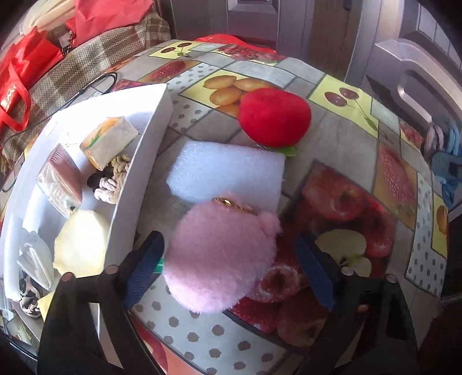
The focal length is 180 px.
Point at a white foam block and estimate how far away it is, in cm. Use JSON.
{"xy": [207, 171], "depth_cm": 13.8}
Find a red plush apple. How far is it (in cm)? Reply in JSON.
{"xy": [275, 117], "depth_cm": 13.4}
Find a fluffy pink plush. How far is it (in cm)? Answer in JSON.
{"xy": [220, 249], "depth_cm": 8.9}
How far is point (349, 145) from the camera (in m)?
0.173
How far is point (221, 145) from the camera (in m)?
0.150
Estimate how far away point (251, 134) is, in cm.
15.5
